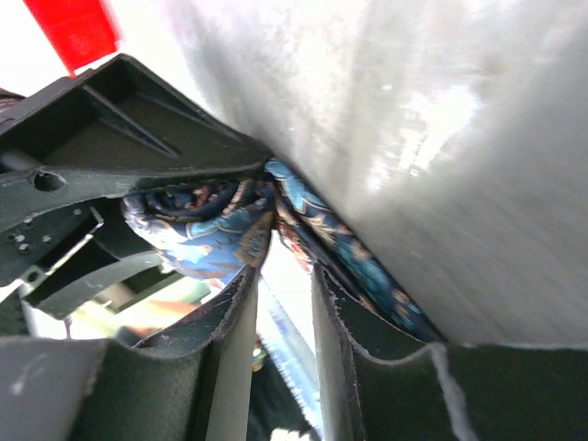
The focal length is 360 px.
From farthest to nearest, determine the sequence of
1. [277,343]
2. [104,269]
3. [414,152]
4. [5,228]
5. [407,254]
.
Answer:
[277,343], [104,269], [5,228], [407,254], [414,152]

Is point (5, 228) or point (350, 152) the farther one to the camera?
point (5, 228)

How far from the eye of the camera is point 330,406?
8.8cm

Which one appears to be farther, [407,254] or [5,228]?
[5,228]

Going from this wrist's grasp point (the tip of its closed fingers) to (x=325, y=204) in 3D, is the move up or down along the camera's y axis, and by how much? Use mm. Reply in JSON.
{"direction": "up", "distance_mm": 27}

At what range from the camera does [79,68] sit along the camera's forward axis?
46.9cm

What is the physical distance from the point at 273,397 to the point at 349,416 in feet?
3.62

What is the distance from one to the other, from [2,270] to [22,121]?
0.07 meters

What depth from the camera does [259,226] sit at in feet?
0.48

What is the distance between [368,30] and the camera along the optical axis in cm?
6.7

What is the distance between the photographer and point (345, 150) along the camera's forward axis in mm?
96

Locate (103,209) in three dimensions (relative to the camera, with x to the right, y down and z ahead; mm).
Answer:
(-101, -8, 189)

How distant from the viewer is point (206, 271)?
14.8cm

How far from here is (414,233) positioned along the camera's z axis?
86mm

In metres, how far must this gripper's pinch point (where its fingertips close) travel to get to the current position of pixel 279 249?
0.08

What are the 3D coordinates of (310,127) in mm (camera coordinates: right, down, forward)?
(5, -29, 107)

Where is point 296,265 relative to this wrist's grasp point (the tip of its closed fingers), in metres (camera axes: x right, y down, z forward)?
(0.005, 0.004, 0.059)

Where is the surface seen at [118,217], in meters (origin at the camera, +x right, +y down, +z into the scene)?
(-0.093, -0.003, 0.189)

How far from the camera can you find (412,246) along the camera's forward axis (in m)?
0.09

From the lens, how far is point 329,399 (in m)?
0.09

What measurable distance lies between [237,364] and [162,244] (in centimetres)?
7.3

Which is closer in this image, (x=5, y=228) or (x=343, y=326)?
(x=343, y=326)

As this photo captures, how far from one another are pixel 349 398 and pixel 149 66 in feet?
1.21

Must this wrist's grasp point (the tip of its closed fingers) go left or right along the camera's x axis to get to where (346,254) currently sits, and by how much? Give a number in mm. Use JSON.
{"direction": "right", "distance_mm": 21}

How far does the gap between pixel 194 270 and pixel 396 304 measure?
8.3cm

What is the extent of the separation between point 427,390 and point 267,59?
0.10 metres

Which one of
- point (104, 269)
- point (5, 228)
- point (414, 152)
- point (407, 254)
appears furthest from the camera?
point (104, 269)
